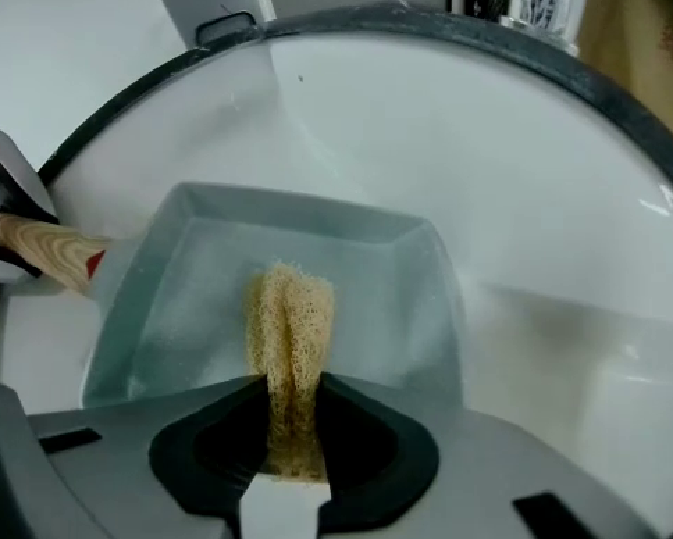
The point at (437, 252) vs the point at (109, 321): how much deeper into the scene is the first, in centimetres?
8.4
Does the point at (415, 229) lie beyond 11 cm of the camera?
yes
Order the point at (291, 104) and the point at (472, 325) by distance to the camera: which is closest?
point at (472, 325)
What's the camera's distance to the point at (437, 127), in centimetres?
11.1
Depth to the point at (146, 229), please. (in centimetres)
9.6
